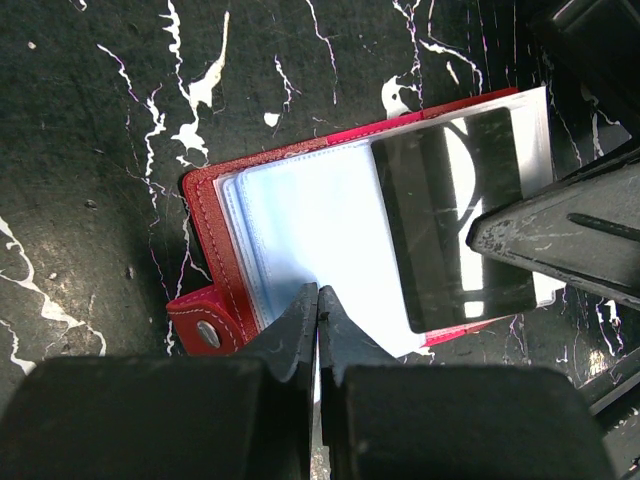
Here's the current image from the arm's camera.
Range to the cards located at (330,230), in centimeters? From the viewpoint of this photo, the cards located at (330,230) is 15.2 centimeters away.
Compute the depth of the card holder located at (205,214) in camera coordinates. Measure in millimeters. The card holder located at (205,214) appears at a camera distance of 136 millimeters.
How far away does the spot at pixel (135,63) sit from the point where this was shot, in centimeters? The spot at pixel (135,63) lies at roughly 12.8 centimeters from the camera.
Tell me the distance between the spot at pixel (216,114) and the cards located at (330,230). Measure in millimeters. The actual distance between the spot at pixel (216,114) and the cards located at (330,230) is close to 60 millimeters.
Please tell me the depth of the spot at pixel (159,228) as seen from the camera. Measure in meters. The camera sees the spot at pixel (159,228) at a depth of 0.136 meters.
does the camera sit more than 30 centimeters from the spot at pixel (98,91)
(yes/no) No.
